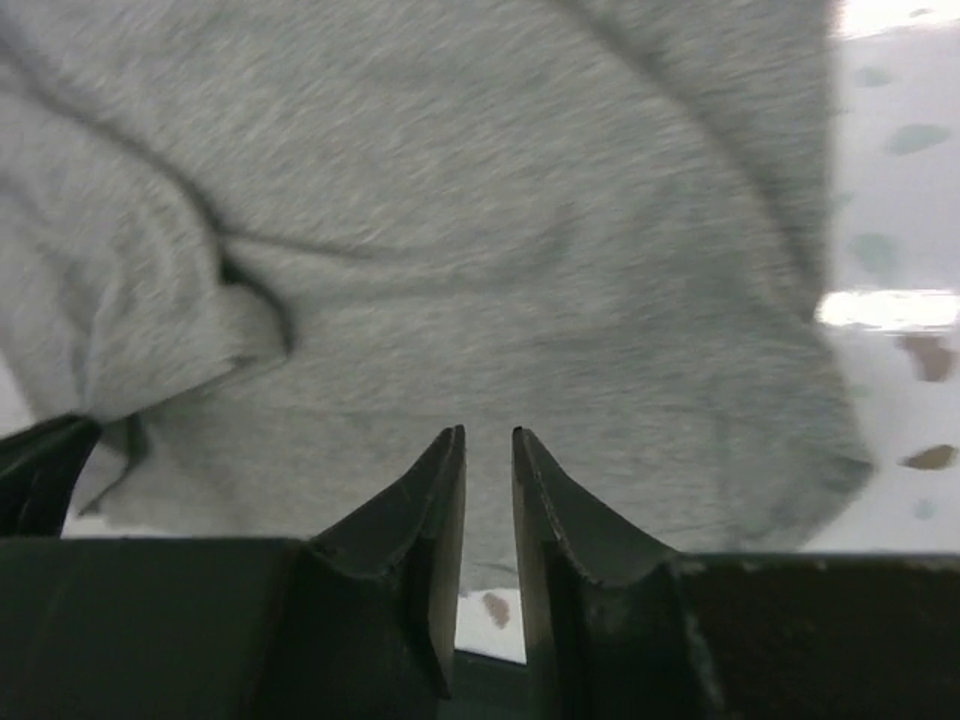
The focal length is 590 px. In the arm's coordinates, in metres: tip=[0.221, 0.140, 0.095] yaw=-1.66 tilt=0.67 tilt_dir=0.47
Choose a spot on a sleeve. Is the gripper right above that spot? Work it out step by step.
Sleeve: at (122, 318)
Where the gripper would land: (575, 351)
Gap right in the picture ≈ -0.213 m
Gap up in the picture ≈ -0.001 m
Picture right, in the arm's axes = (cos(yaw), sin(yaw)) = (cos(-1.66), sin(-1.66)) = (-0.089, -0.996)
Picture up, in the arm's axes = (-sin(yaw), cos(yaw)) = (0.996, -0.089)
Move = gap right · picture right + gap up · picture up = -0.213 · (-0.089, -0.996) + (-0.001) · (0.996, -0.089) = (0.018, 0.212) m
Target = tip + move = (0.221, 0.140) + (0.018, 0.212) = (0.239, 0.352) m
Length of the move = √(0.018² + 0.212²) = 0.213 m
Lined up (within 0.02 m)? 0.213 ≥ 0.02, so no
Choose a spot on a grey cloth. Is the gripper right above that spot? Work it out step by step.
Grey cloth: at (315, 233)
Where the gripper would land: (575, 351)
Gap right in the picture ≈ -0.111 m
Gap up in the picture ≈ 0.040 m
Picture right, in the arm's axes = (cos(yaw), sin(yaw)) = (cos(-1.66), sin(-1.66)) = (-0.089, -0.996)
Picture up, in the arm's axes = (-sin(yaw), cos(yaw)) = (0.996, -0.089)
Move = gap right · picture right + gap up · picture up = -0.111 · (-0.089, -0.996) + 0.040 · (0.996, -0.089) = (0.050, 0.107) m
Target = tip + move = (0.221, 0.140) + (0.050, 0.107) = (0.271, 0.247) m
Length of the move = √(0.050² + 0.107²) = 0.118 m
Lined up (within 0.02 m)? 0.118 ≥ 0.02, so no
